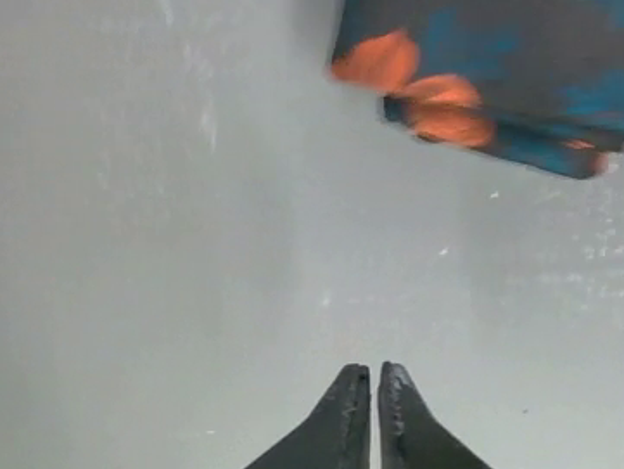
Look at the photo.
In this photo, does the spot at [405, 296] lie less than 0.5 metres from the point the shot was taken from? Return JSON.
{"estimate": true}
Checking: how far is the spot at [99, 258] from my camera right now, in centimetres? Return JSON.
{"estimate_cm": 21.6}
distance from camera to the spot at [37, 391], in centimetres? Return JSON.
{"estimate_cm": 23.2}
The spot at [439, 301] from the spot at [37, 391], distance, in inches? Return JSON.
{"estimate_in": 5.5}
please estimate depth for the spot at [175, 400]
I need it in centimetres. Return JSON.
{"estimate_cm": 22.9}
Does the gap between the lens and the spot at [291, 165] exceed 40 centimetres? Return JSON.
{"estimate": false}
